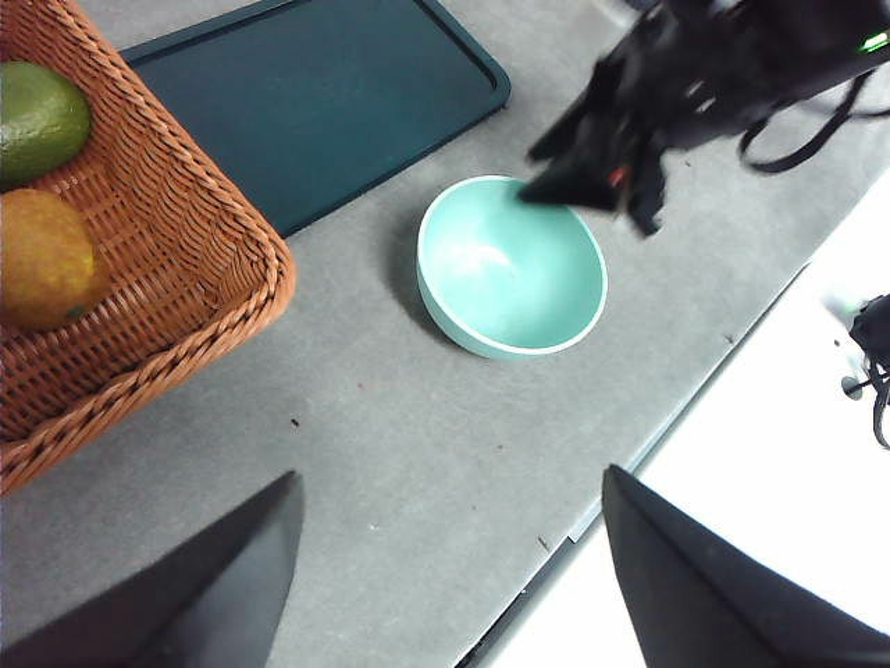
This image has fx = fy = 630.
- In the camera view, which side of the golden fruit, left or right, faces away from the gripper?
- Left.
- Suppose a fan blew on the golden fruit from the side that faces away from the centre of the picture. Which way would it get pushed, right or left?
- Right.
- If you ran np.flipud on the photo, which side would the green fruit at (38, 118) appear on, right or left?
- Left.
